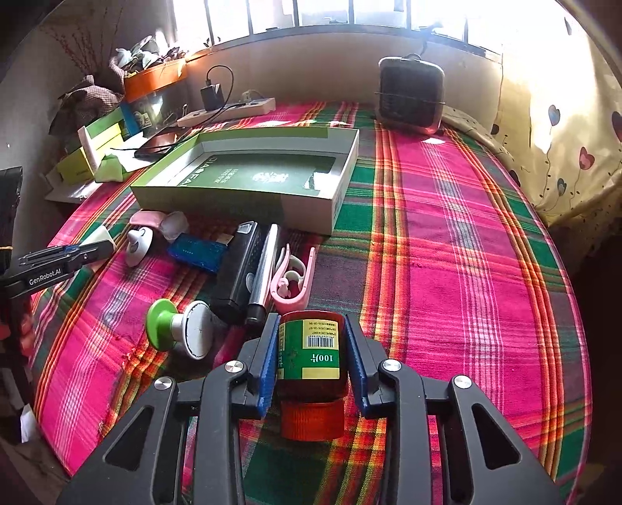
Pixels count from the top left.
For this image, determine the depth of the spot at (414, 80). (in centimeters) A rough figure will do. ~27 cm
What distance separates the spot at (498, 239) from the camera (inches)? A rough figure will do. ~7 in
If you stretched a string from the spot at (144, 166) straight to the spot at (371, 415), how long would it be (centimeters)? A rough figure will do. ~46 cm
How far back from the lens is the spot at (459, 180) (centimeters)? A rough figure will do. ~24 cm
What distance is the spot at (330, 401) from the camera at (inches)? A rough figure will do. ~3 in
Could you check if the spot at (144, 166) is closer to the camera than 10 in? No
